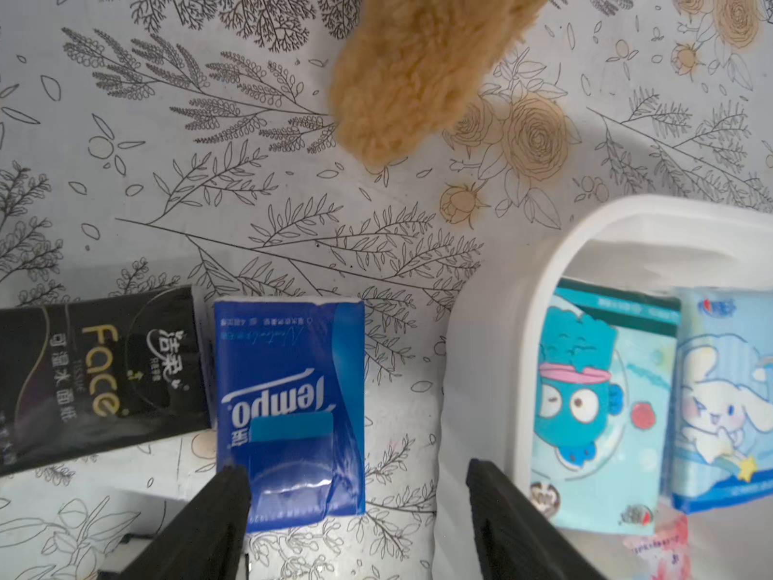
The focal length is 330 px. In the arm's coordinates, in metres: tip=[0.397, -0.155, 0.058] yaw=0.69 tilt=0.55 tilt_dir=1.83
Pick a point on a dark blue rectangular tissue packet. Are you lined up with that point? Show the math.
Dark blue rectangular tissue packet: at (289, 402)
Going straight down, the gripper lands at: (338, 449)
Gap right in the picture ≈ -0.017 m
Gap up in the picture ≈ 0.017 m
Picture right, in the arm's axes = (cos(yaw), sin(yaw)) = (cos(0.69), sin(0.69)) = (0.771, 0.637)
Picture up, in the arm's axes = (-sin(yaw), cos(yaw)) = (-0.637, 0.771)
Move = gap right × picture right + gap up × picture up = -0.017 × (0.771, 0.637) + 0.017 × (-0.637, 0.771) = (-0.024, 0.002) m
New position = tip + move = (0.397, -0.155) + (-0.024, 0.002) = (0.373, -0.153) m
Length of the move = √((-0.024)² + 0.002²) = 0.024 m
Lined up (within 0.02 m)? 0.024 ≥ 0.02, so no
